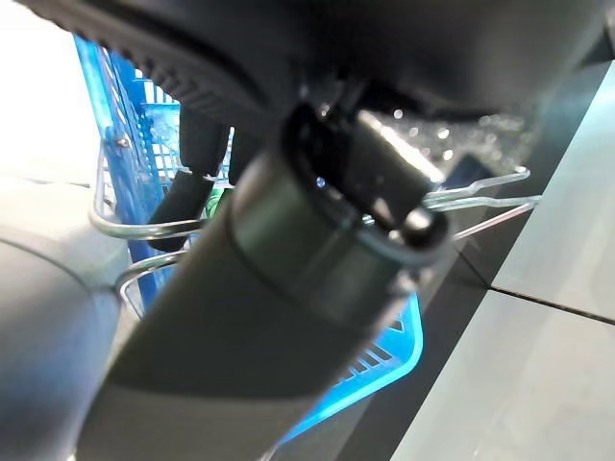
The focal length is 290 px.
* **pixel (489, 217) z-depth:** 26.1 inches
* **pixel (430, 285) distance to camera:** 24.1 inches
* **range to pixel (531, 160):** 27.1 inches
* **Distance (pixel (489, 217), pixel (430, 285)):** 8.7 inches
